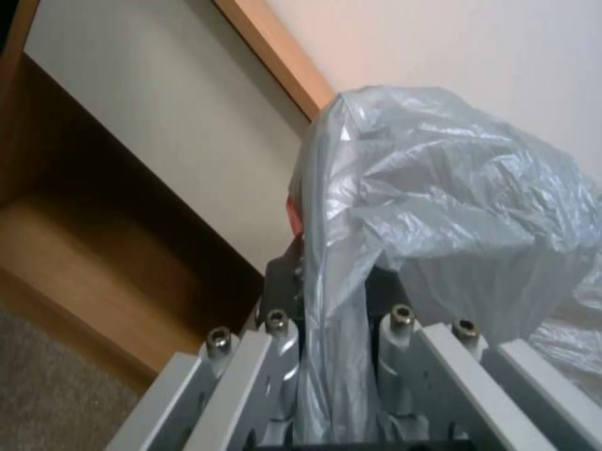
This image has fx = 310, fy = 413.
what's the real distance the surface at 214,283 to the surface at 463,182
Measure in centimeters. My estimate is 59.6 cm.
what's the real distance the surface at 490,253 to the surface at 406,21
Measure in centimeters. My estimate is 38.2 cm.
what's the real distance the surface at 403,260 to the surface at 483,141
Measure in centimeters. My estimate is 7.0 cm.
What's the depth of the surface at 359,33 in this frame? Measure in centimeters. Around 47.1 cm.
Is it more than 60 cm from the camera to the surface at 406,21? nope
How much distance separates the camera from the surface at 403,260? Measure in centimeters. Its depth is about 13.4 cm.
